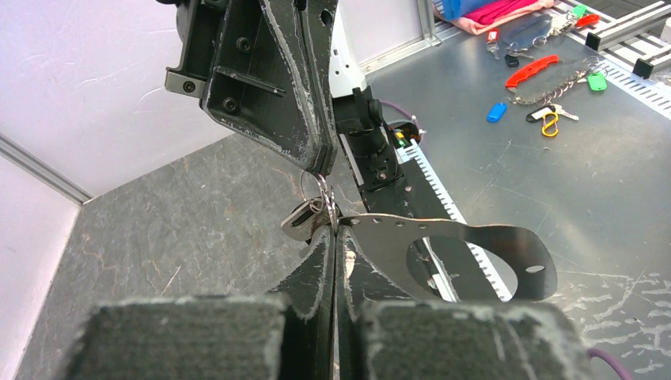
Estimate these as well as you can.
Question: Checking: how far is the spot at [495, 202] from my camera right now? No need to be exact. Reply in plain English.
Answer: I'd estimate 51cm.

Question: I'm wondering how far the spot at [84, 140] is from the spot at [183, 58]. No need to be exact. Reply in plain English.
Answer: approx 86cm

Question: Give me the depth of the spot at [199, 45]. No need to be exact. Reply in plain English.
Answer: Roughly 17cm from the viewpoint.

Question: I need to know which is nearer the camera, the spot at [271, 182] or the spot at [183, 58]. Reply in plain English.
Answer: The spot at [183, 58] is closer to the camera.

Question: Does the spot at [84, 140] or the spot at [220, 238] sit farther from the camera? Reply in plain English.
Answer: The farther one is the spot at [84, 140].

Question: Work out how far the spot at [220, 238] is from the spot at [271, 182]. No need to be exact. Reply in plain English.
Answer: It's about 15cm.

